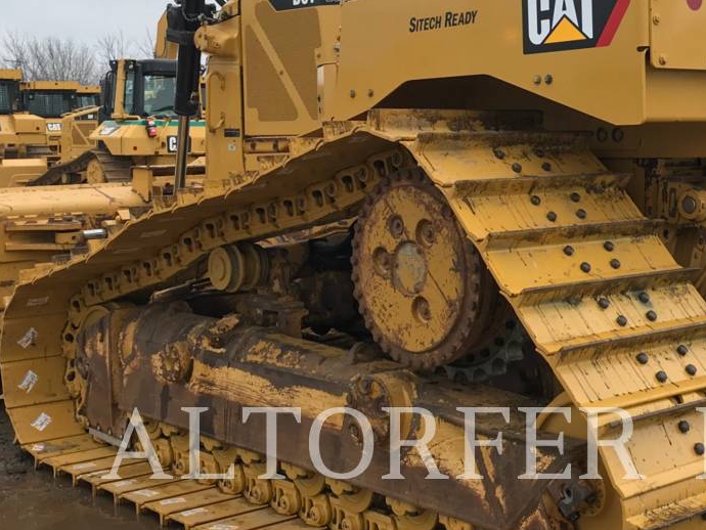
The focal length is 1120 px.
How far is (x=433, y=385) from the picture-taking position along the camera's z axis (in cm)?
415

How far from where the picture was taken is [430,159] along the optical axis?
11.7 feet

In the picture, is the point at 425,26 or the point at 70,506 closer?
the point at 425,26

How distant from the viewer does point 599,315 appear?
3.35 meters

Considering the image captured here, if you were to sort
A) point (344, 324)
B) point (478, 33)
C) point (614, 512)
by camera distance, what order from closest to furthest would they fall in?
point (614, 512), point (478, 33), point (344, 324)

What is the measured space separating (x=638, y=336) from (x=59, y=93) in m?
25.8

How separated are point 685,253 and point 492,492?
1.13m

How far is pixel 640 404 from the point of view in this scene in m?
3.19

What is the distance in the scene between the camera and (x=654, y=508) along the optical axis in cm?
310

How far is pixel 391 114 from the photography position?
375 centimetres

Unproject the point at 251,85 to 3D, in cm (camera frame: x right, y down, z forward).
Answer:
(-54, -97, 605)

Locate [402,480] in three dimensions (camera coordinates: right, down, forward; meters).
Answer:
(0.18, 0.77, 4.12)

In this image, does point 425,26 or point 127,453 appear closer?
point 425,26

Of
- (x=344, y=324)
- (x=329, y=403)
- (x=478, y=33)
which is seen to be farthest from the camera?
(x=344, y=324)

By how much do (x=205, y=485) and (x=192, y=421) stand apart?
0.30 meters

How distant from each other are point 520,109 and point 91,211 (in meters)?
3.81

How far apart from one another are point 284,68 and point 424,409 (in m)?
2.40

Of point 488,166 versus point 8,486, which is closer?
point 488,166

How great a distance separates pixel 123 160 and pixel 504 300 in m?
12.4

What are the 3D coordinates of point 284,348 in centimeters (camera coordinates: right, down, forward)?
(-29, 35, 493)

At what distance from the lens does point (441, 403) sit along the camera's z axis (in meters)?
4.01

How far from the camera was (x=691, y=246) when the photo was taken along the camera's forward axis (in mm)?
4005

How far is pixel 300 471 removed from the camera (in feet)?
15.8
